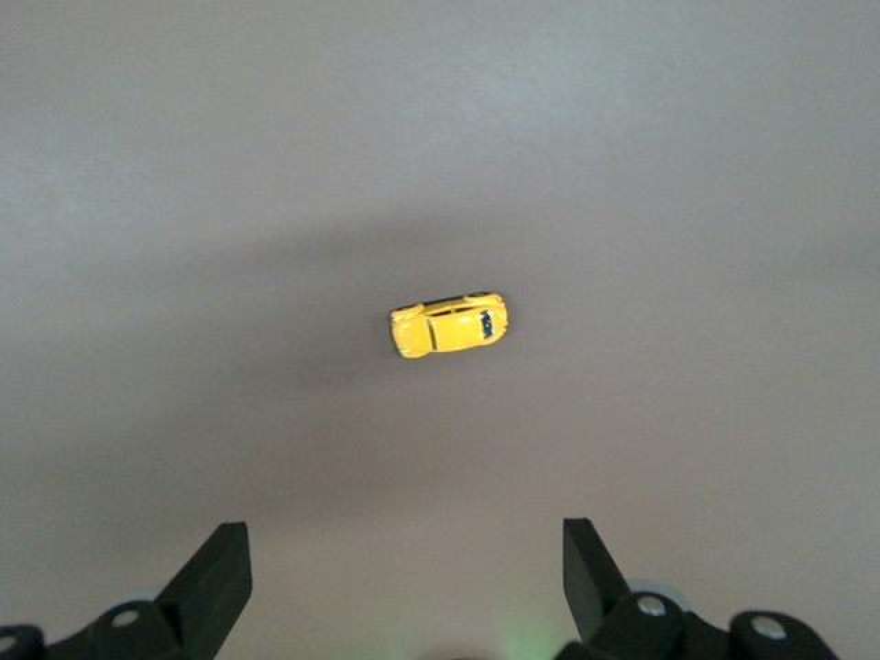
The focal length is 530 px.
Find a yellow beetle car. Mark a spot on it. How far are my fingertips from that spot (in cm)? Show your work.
Where the fingertips would meet: pixel (408, 525), depth ≈ 16.4 cm
Yellow beetle car: pixel (462, 322), depth ≈ 47.7 cm
Ahead = object depth - fingertip depth = 47.7 - 16.4 = 31.3 cm
Right of the fingertips ≈ 2.8 cm
Down from the fingertips ≈ -6.8 cm
Total distance = √(ahead² + right² + down²) = √(31.3² + 2.8² + (-6.8)²) = 32.2 cm
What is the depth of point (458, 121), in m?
0.454
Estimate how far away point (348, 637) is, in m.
0.634
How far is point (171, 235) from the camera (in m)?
0.486
